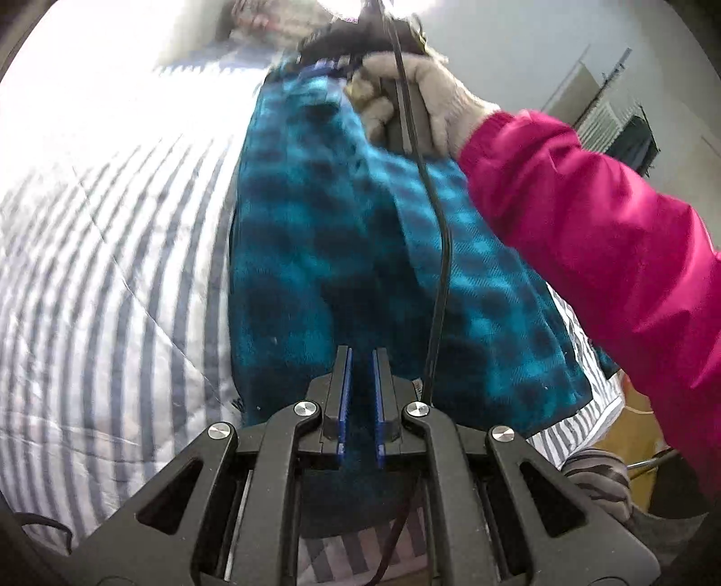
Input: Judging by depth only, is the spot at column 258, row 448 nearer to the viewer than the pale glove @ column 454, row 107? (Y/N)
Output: Y.
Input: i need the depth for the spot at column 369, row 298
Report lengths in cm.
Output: Seen from the camera, the spot at column 369, row 298 lies at a depth of 18 centimeters.
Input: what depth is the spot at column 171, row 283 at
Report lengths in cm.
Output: Measured from the camera, the spot at column 171, row 283 is 15 centimeters away.
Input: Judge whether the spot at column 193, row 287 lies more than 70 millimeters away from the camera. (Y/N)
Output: Y.
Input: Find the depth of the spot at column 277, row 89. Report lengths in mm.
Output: Relative to the camera, the spot at column 277, row 89 sits at a depth of 322 millimeters.
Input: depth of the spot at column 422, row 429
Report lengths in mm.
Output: From the lens, the spot at column 422, row 429 is about 71 millimeters away.
